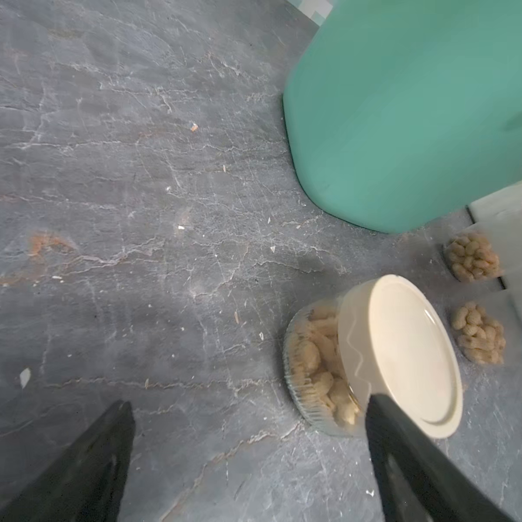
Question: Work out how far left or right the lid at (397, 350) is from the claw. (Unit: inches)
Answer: right: 3.0 in

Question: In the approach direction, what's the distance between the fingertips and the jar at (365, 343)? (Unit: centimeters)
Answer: 4.5 cm

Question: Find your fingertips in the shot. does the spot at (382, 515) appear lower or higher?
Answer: lower

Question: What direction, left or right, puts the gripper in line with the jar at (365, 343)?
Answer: right

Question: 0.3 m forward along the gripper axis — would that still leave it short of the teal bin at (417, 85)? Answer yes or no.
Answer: no

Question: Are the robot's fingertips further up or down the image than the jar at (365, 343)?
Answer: down

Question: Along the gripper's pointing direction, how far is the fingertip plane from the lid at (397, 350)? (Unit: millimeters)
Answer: 47 mm

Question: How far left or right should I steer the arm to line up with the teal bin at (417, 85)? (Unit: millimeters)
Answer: right: 111 mm

